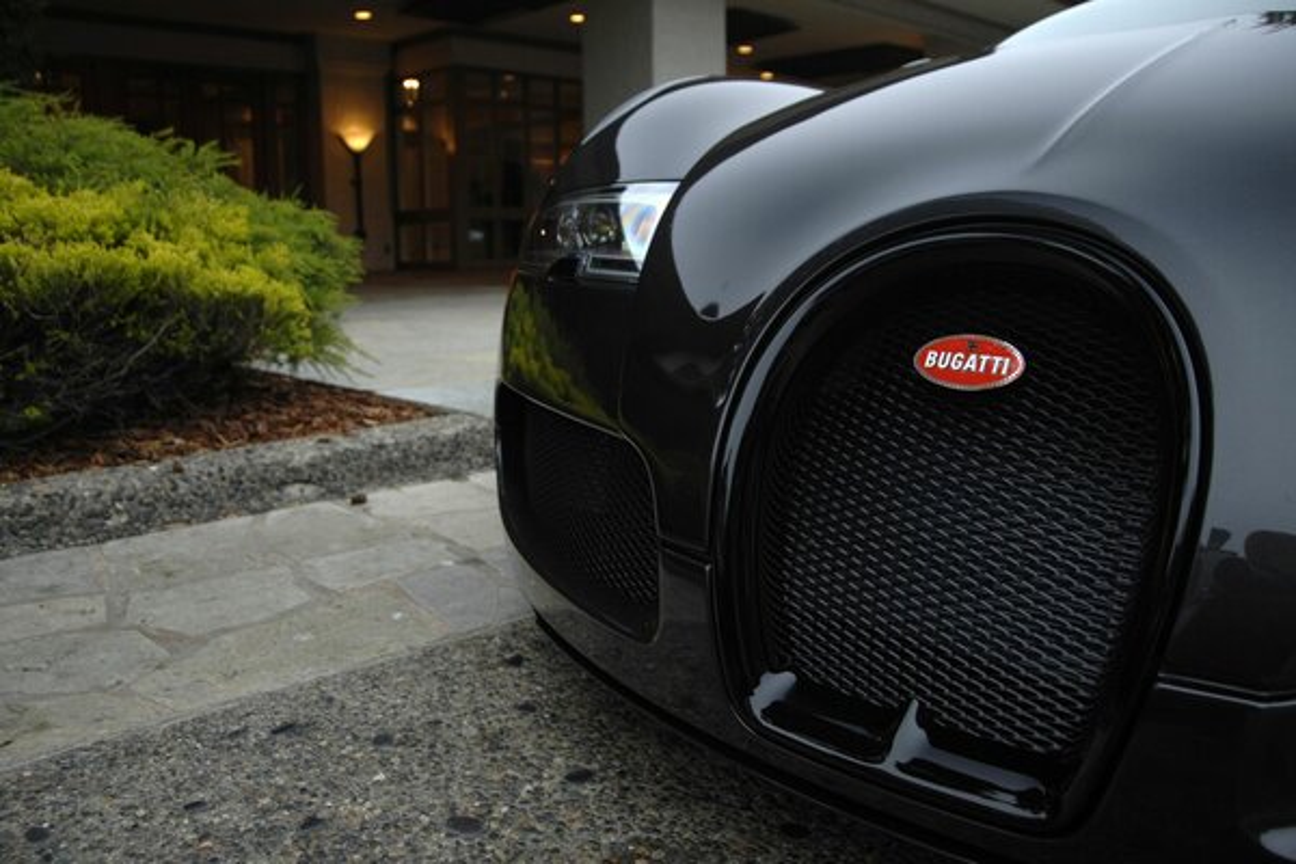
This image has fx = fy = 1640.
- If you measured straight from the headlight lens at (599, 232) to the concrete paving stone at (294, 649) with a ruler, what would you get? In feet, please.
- Close to 3.5 feet.
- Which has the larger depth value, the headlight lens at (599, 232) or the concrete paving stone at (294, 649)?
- The concrete paving stone is further.
